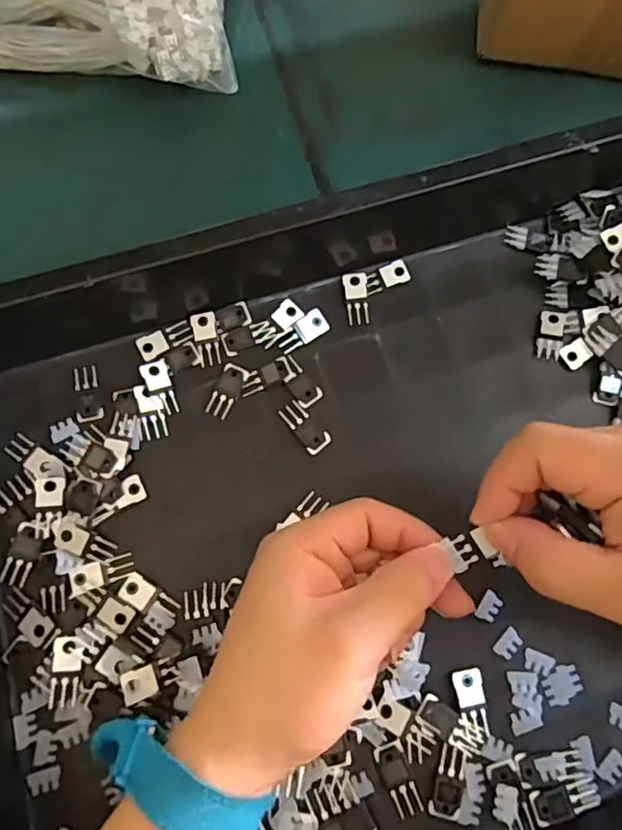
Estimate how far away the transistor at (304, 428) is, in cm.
36.7
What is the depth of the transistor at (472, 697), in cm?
32.2
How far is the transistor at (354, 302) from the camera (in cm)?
39.1
